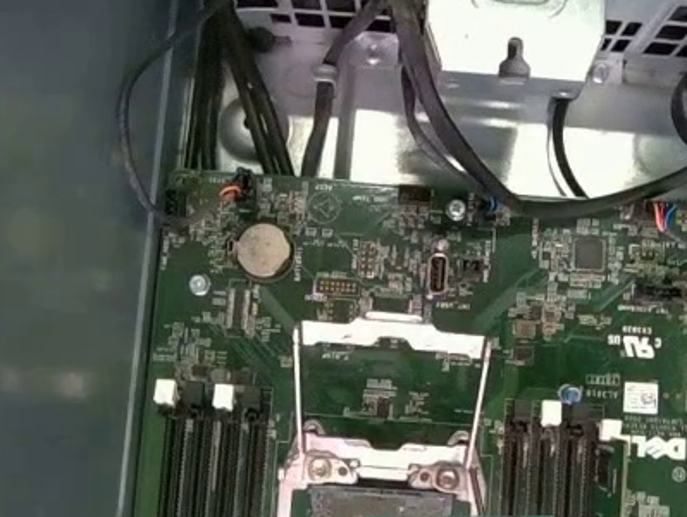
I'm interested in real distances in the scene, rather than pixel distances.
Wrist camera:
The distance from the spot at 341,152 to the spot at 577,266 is 10.4 centimeters.
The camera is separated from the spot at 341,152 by 28.3 centimeters.
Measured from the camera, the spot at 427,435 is 24.7 centimeters away.
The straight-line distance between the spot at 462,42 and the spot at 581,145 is 11.1 centimeters.
